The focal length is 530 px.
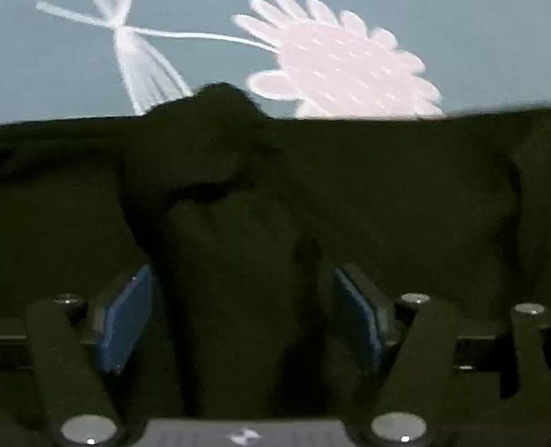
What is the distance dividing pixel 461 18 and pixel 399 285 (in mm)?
289

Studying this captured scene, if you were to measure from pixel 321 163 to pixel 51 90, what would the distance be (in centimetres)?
13.0

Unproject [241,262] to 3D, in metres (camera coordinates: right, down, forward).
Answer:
(-0.012, 0.014, 0.186)

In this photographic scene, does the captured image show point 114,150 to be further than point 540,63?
No

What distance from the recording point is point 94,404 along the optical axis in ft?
0.22

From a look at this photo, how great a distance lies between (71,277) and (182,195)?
50mm

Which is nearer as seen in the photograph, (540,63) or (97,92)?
(97,92)

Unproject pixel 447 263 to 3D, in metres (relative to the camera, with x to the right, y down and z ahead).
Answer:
(0.084, 0.021, 0.249)

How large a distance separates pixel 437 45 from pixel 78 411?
0.37 metres

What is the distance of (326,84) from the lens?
29.8cm

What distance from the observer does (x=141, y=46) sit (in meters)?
0.25

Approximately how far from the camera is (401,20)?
0.37 m

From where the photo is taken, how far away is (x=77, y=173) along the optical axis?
19.3 cm

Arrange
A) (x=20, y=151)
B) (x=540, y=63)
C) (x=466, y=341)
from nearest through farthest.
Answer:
(x=466, y=341) < (x=20, y=151) < (x=540, y=63)

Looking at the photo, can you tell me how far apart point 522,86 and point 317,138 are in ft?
0.81

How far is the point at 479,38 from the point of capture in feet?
1.33

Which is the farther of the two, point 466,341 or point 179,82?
point 179,82

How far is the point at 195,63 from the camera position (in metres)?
0.26

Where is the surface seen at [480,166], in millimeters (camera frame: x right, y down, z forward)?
(123, -31, 299)

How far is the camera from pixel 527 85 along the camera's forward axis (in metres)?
0.40

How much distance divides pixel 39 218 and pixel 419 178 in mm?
188

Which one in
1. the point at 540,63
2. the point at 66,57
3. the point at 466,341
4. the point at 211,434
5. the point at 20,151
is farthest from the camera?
the point at 540,63

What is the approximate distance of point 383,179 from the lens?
262 millimetres
